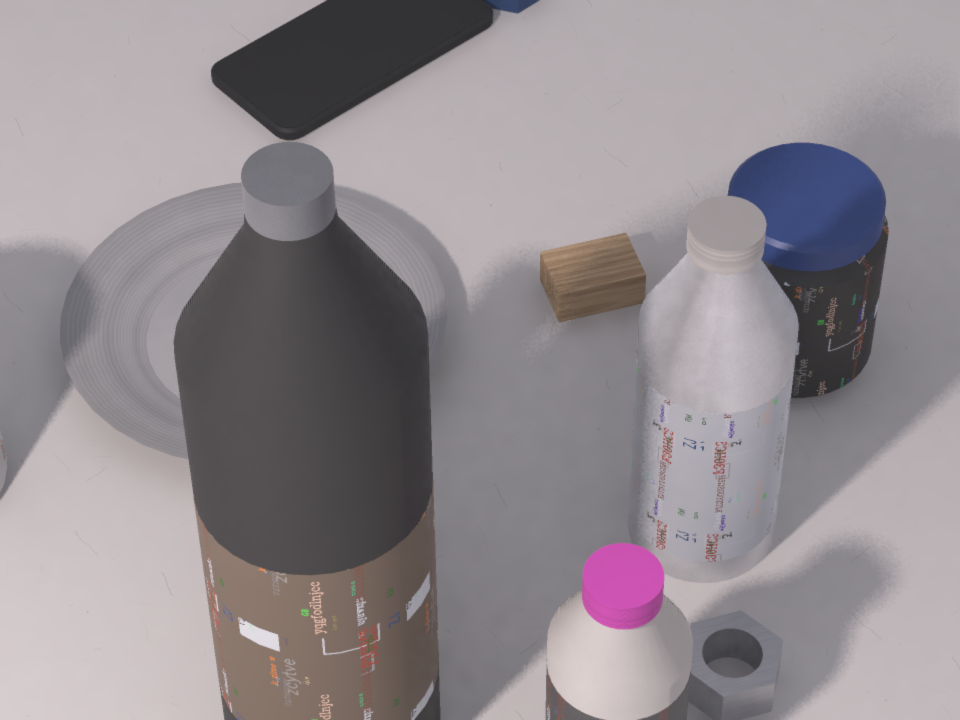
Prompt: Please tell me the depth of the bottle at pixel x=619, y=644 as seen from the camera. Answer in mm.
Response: Roughly 986 mm.

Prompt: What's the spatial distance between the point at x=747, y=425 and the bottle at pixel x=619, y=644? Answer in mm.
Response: Roughly 128 mm.

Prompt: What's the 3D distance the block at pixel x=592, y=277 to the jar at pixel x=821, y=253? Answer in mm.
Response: Roughly 135 mm.

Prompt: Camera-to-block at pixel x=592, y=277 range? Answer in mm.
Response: Roughly 1239 mm.

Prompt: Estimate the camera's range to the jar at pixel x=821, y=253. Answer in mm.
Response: Roughly 1141 mm.

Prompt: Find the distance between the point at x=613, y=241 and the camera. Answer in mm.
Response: Roughly 1255 mm.

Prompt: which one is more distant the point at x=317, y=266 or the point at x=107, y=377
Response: The point at x=107, y=377.

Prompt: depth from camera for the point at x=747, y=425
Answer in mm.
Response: Roughly 1071 mm.

